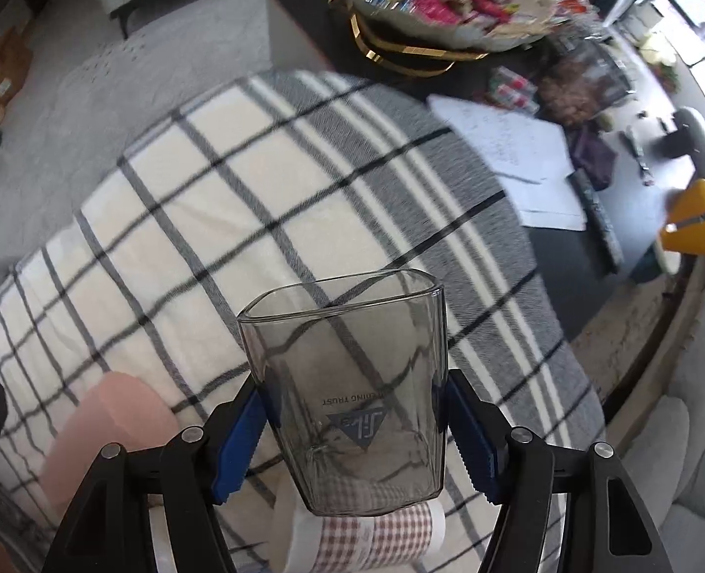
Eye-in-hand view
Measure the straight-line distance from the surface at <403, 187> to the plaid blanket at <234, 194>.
Around 10.8 cm.
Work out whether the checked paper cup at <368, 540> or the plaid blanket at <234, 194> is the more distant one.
The plaid blanket is further.
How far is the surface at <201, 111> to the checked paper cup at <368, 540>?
Roughly 29.0 cm.
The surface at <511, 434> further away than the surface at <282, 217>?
No.
